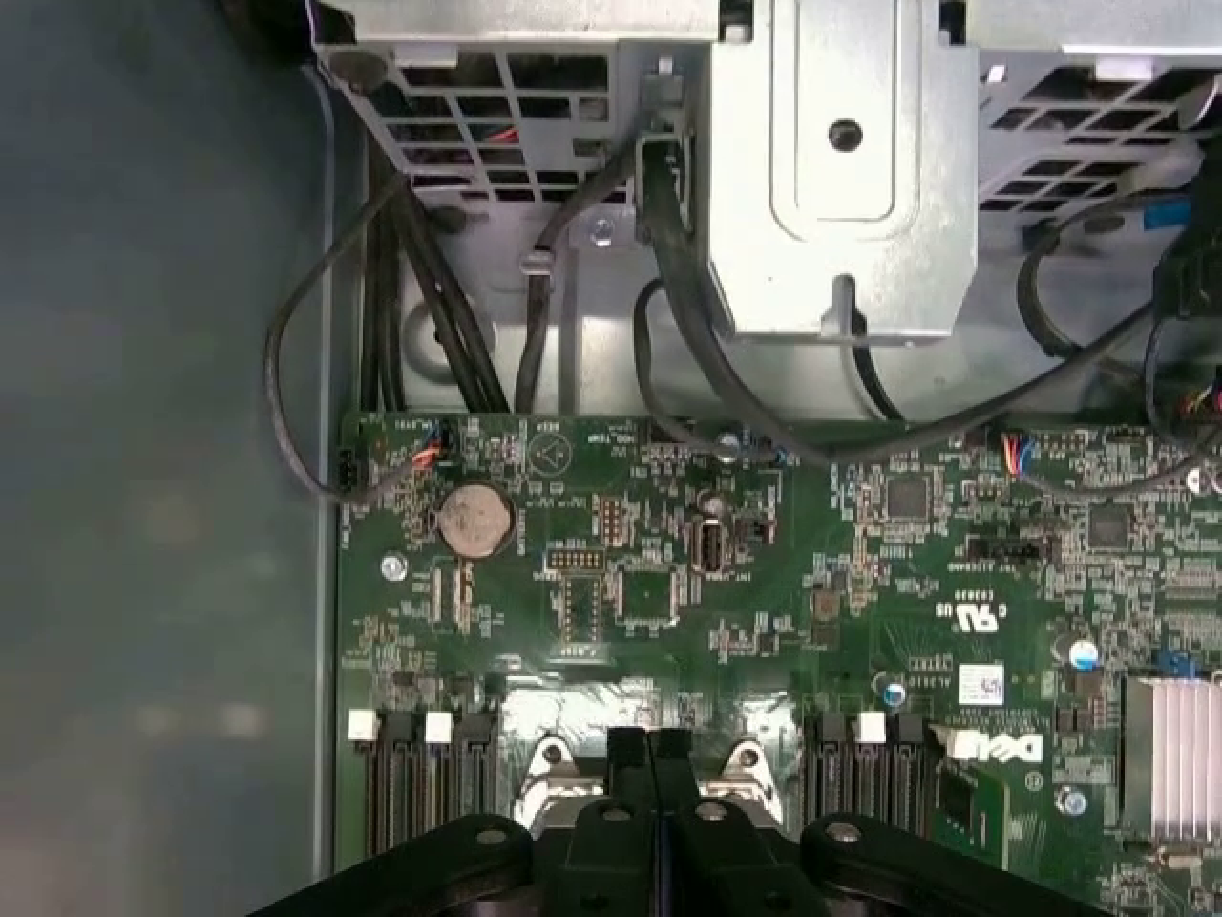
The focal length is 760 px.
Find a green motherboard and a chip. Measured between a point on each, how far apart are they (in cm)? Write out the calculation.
Green motherboard: at (927, 644), depth ≈ 21.5 cm
Chip: at (905, 491), depth ≈ 21.6 cm
Difference in the image plane ≈ 4.4 cm
Depth difference = 21.6 − 21.5 = 0.1 cm
Straight-line distance = √(difference in the image plane² + depth difference²) = √(4.4² + 0.1²) = 4.4 cm
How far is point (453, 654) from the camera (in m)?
0.22
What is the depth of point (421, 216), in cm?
22.0
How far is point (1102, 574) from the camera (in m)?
0.21
